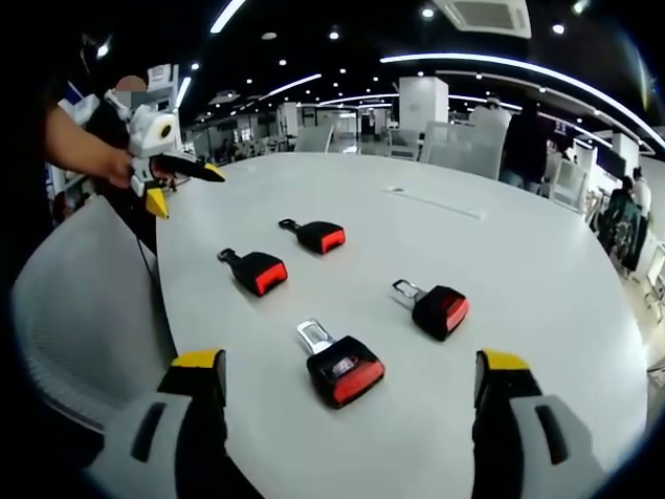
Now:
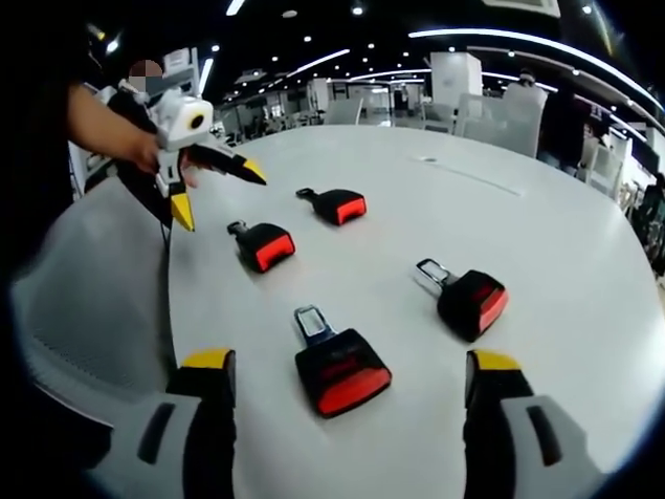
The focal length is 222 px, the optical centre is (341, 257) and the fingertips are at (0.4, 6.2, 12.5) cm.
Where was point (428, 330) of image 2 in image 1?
[407, 334]
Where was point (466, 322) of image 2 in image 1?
[436, 326]
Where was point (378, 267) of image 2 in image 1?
[360, 288]
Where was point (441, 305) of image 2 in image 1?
[415, 315]
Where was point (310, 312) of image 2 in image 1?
[311, 325]
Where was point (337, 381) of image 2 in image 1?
[345, 375]
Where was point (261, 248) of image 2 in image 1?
[259, 275]
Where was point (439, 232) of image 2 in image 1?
[408, 256]
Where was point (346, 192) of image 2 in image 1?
[326, 224]
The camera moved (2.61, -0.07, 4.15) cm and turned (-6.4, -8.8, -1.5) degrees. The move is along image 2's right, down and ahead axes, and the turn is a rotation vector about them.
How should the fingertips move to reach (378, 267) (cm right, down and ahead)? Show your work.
Same point in image 1: (360, 288)
Lens distortion: small
With the camera's turn undone = (360, 288) rotated by (6.4, 8.8, 1.5) degrees = (394, 264)
Parallax in x = 394 - 378 = 16 px
Pixels from centre = 394 - 341 = 53 px
Depth = (focal length * move right - pixels from centre * move ahead) / parallax = (222 * 2.61 - 53 * 4.15) / 16 = (579.42 - 219.95) / 16 = 359.47 / 16 = 22.5 cm
Right of the camera = (x - centre x) * depth / focal length = (378 - 341) * 22.5 / 222 = 3.8 cm
Down from the camera = (y - centre y) * depth / focal length = (267 - 257) * 22.5 / 222 = 1.0 cm
Offset = (right, down, depth) - fingertips = (3.8, 1.0, 22.5) - (0.4, 6.2, 12.5) = (3.4, -5.2, 10.0) cm
If I closed now, would that point be between the fingertips? no
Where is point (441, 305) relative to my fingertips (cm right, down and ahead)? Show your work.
Same point in image 1: (415, 315)
Lens distortion: too large to triangulate
Estimated depth: about 16.1 cm
Right of the camera: about 8.0 cm
Down from the camera: about 3.8 cm
Offset = (right, down, depth) - fingertips = (8.0, 3.8, 16.1) - (0.4, 6.2, 12.5) = (7.6, -2.4, 3.6) cm
If I closed now, would that point be between the fingertips? no
